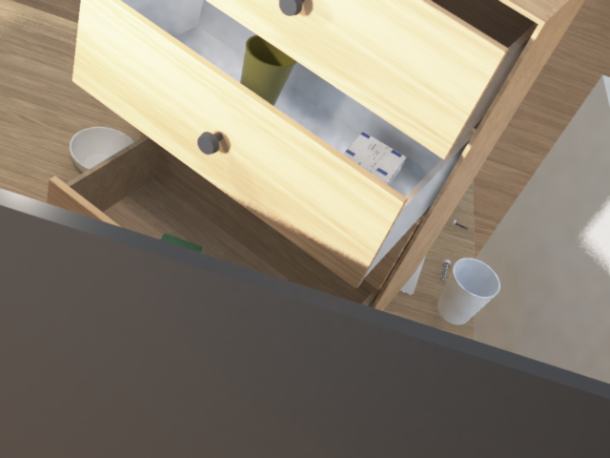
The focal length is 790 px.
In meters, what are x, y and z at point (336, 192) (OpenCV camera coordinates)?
(0.035, -0.041, 0.874)

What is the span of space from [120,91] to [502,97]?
470mm

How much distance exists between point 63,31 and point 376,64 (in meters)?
0.964

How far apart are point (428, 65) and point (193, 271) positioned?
0.332 meters

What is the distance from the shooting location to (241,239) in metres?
1.350

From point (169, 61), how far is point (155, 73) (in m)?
0.032

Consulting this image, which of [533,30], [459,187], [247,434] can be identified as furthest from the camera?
[459,187]

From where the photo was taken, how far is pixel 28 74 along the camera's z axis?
59.02 inches

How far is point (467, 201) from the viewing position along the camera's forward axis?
1637 mm

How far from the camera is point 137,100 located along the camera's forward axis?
98.1 cm

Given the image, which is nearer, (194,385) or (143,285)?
(143,285)

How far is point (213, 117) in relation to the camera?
0.923 metres

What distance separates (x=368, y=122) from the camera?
111.4 cm

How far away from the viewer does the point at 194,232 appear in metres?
1.343

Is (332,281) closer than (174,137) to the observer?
No

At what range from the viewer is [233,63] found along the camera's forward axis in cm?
116.2

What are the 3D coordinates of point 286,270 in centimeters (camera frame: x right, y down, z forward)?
(-3.1, 7.0, 132.7)

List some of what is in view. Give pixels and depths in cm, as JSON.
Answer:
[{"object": "cup", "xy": [262, 72], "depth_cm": 103.1}]
